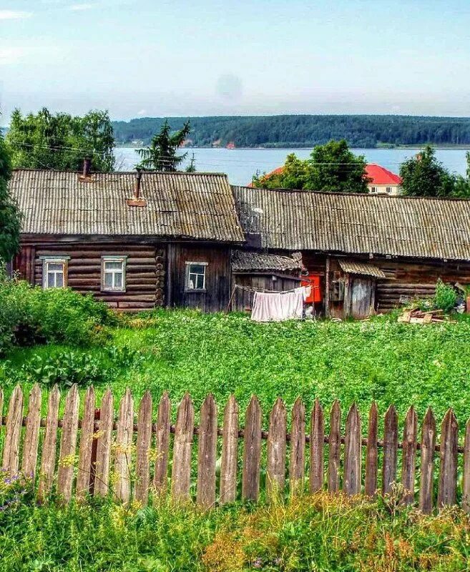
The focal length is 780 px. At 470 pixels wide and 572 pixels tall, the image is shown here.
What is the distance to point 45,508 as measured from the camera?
271 inches

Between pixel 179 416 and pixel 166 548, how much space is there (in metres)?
1.22

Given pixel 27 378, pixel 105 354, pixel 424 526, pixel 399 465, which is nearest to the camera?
pixel 424 526

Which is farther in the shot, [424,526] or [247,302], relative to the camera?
[247,302]

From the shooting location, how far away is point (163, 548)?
6098mm

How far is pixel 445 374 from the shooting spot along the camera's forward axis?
12.6 metres

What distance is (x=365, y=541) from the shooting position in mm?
6102

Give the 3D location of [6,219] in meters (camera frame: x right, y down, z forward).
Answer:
(-5.13, -1.48, 17.53)

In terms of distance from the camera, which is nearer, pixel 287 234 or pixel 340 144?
pixel 287 234

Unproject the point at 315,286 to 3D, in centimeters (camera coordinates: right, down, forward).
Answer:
(295, 1, 2852)

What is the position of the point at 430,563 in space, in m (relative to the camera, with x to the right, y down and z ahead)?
(1.48, 2.11, 5.94)

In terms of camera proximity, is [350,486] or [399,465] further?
[399,465]

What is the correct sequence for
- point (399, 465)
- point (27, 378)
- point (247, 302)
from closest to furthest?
1. point (399, 465)
2. point (27, 378)
3. point (247, 302)

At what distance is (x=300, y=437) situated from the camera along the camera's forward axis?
22.4 ft

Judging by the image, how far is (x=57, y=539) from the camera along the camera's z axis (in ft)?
20.8

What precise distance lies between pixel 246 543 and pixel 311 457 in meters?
1.10

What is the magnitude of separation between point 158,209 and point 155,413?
1723 cm

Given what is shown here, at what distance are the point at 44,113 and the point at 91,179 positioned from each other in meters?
29.1

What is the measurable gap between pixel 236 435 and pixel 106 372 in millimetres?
6012

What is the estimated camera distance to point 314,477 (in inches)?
270

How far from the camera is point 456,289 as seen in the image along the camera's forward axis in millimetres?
29188

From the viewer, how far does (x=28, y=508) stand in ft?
22.5

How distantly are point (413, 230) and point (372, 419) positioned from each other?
23951mm
